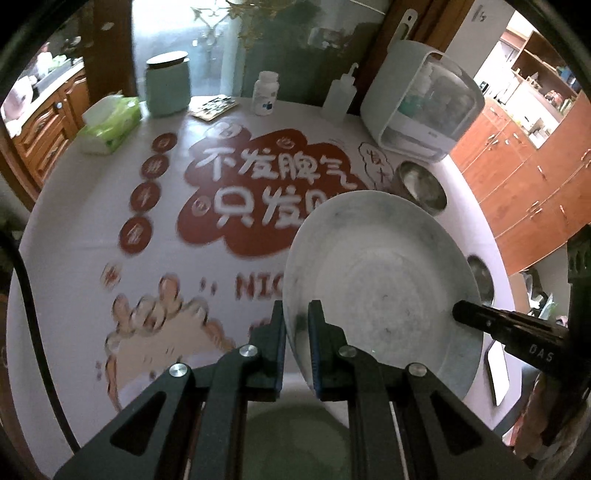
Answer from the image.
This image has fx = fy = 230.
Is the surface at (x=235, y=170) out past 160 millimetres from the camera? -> yes
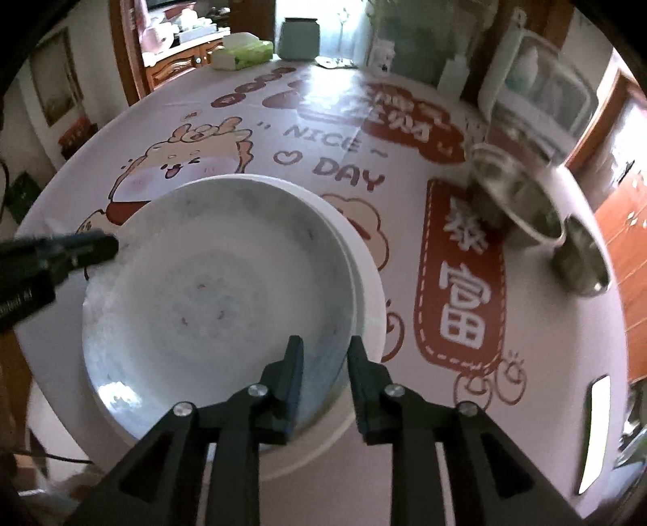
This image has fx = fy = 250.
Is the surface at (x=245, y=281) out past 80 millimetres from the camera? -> yes
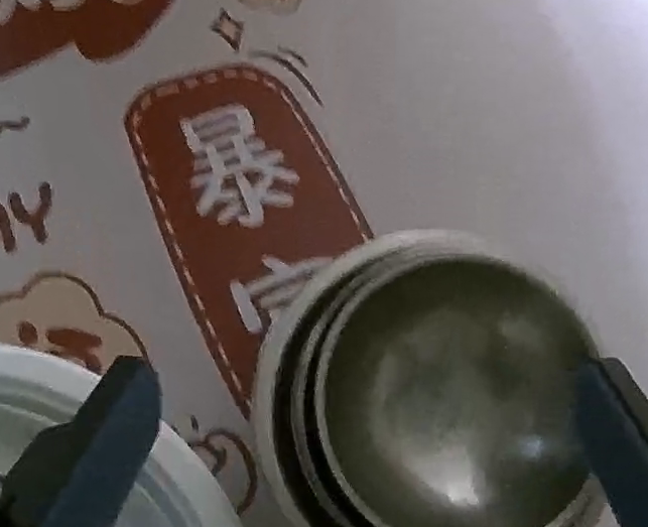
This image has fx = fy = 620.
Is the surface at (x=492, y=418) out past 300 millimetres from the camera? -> no
